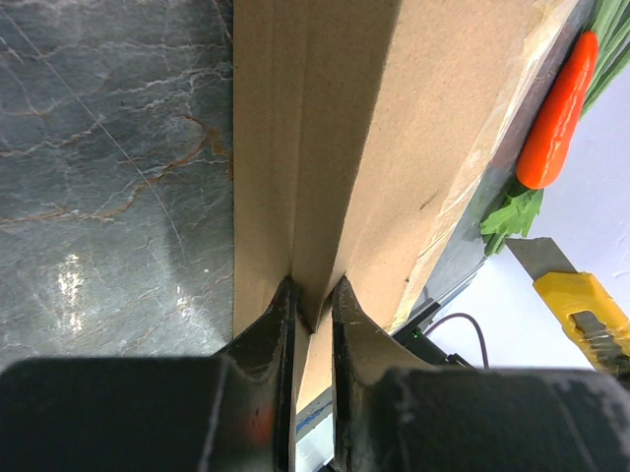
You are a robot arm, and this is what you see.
(1) If a robot cleared objects in order of distance from the camera, nearest first, would the carrot at <545, 149> be cleared before the yellow utility knife at <594, 322>?
Solution: no
(2) Which half of the photo would you search to find the yellow utility knife at <594, 322>, left or right?
Solution: right
(3) From the middle of the image, which direction, left or right, should a sideways sweep go so that it reaches the border having never met the yellow utility knife at <594, 322>?
Solution: left
(4) If the carrot at <545, 149> and the yellow utility knife at <594, 322> were slid sideways until both sat on one line of sight from the camera, which would be hidden behind the other, the carrot at <545, 149> or the yellow utility knife at <594, 322>?
Solution: the carrot
